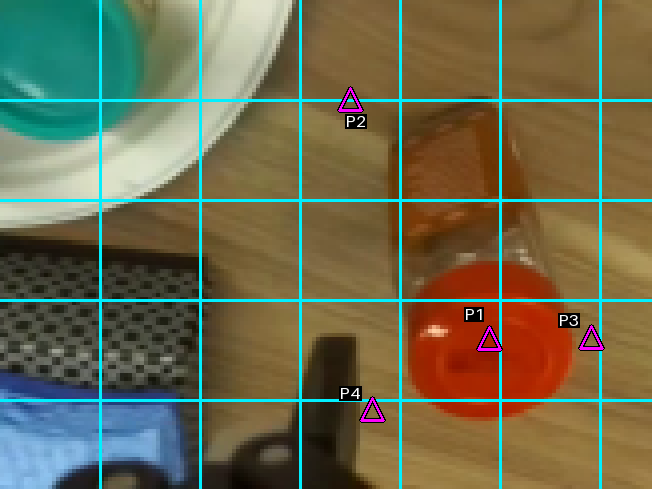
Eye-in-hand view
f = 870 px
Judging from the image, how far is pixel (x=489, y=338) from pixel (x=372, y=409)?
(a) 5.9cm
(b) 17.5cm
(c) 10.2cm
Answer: (b) 17.5cm
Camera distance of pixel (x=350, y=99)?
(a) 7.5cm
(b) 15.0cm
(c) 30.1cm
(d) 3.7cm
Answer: (c) 30.1cm
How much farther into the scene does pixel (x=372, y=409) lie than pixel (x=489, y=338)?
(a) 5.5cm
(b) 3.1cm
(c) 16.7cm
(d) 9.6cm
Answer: (c) 16.7cm
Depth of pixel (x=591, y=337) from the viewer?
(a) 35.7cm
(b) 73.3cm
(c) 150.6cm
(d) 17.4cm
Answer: (a) 35.7cm
